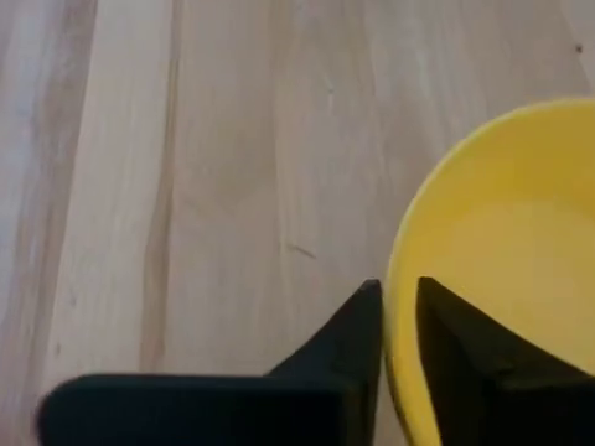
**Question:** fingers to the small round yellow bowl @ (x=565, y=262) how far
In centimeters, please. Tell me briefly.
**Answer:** 6.5 cm.

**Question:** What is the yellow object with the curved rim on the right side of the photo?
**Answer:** The yellow object is a bowl.

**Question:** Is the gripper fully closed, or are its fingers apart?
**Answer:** The gripper is partly open, with its fingers apart on either side of the yellow rim.

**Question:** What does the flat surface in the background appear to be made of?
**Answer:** The surface appears to be made of wood.

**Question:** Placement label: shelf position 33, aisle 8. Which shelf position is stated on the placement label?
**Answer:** The stated shelf position is 33.

